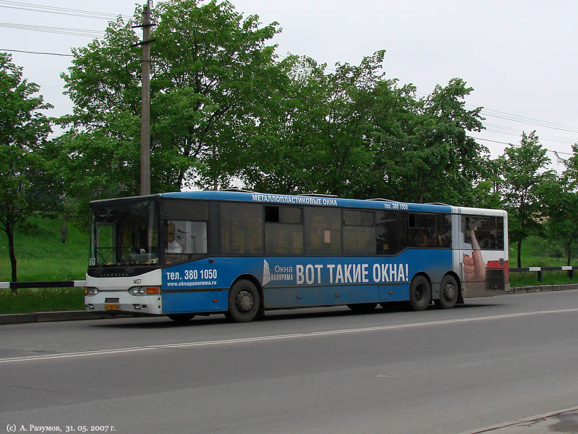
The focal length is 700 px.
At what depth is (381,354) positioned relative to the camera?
10.7 m

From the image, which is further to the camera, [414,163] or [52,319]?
[414,163]

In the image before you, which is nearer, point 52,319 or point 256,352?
point 256,352

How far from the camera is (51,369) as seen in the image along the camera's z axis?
8.85 m

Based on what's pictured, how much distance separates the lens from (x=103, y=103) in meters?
26.7

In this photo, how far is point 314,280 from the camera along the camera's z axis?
1794cm

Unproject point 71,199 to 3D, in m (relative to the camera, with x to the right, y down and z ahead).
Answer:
(-9.26, -0.76, 29.98)

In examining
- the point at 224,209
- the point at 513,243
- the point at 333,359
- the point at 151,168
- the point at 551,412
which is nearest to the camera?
the point at 551,412

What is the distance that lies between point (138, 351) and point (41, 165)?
1548 cm

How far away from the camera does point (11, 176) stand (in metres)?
23.5

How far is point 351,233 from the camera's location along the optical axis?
19125 mm

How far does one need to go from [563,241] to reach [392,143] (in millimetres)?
14021

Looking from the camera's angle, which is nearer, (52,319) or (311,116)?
(52,319)

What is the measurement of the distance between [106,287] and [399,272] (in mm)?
8661

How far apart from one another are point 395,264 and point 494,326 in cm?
542

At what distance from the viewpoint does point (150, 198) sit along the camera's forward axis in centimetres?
1524

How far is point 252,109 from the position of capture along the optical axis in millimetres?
27672

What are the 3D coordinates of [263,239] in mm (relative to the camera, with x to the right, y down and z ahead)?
(-622, 553, 17016)

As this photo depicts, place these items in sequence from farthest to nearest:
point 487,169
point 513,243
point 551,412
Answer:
point 513,243 > point 487,169 > point 551,412

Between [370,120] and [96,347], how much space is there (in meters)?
18.6

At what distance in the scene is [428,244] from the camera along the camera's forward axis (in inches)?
835

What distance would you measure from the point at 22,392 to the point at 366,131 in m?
22.4

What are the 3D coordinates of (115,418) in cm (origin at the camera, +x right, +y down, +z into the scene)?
(-156, 181, 633)
